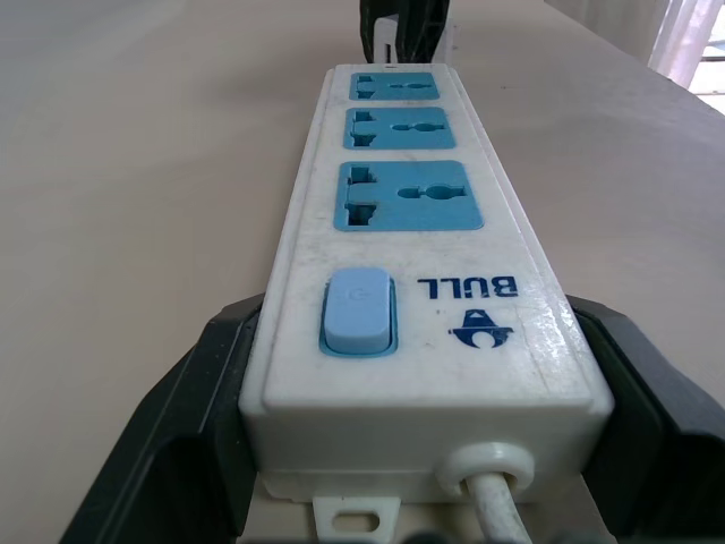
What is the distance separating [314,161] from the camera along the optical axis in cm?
12.6

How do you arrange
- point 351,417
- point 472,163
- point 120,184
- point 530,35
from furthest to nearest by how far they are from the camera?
point 530,35 → point 120,184 → point 472,163 → point 351,417

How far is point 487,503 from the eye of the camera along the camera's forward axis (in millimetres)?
67

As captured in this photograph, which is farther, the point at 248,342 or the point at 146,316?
the point at 146,316

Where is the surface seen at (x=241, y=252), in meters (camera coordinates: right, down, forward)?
(-0.040, -0.007, 0.147)

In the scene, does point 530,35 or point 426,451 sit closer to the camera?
point 426,451

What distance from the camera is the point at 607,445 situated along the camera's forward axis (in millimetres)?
68

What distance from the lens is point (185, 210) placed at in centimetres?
16.8

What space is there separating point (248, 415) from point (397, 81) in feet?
0.52

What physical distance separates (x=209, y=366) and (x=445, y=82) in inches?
6.26

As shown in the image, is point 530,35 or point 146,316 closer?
point 146,316

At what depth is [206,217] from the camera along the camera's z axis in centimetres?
16.4

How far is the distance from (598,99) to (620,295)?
0.16 meters

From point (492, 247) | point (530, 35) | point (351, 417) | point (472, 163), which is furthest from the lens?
point (530, 35)

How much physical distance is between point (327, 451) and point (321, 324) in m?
0.02

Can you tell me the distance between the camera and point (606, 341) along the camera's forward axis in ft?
0.24

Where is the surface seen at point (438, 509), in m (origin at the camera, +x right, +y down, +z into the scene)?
(0.015, 0.045, 0.085)

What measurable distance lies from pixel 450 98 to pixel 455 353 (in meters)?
0.12

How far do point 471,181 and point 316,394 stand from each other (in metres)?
0.07

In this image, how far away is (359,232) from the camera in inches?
3.77

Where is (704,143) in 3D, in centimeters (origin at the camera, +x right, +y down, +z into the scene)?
(15.4, -5.9, 19.9)

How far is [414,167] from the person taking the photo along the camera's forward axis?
4.73 inches

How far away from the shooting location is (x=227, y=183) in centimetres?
18.1
